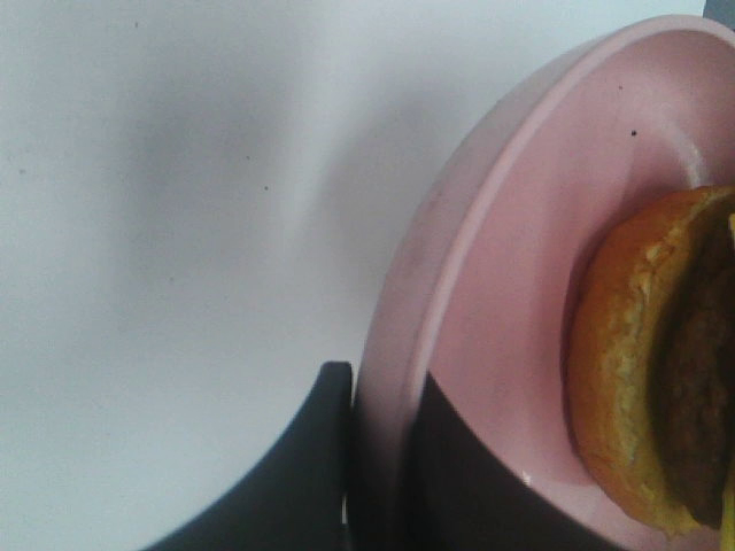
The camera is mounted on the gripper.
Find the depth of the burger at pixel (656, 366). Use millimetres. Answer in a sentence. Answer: From where the picture was taken, the burger at pixel (656, 366) is about 141 mm away.
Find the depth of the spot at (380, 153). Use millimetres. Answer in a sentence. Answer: From where the picture was taken, the spot at (380, 153) is about 225 mm away.
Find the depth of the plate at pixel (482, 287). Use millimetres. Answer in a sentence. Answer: From where the picture was taken, the plate at pixel (482, 287) is about 130 mm away.
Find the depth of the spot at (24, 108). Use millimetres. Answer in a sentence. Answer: From where the picture was taken, the spot at (24, 108) is about 156 mm away.
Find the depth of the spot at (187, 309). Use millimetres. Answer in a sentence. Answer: From where the picture was taken, the spot at (187, 309) is about 190 mm away.
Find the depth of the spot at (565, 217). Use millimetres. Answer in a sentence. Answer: From where the picture was taken, the spot at (565, 217) is about 144 mm away.
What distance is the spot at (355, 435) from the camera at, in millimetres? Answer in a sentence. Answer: The spot at (355, 435) appears at a camera distance of 97 mm.
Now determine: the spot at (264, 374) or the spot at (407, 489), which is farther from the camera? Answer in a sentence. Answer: When the spot at (264, 374) and the spot at (407, 489) are compared by camera distance, the farther is the spot at (264, 374).
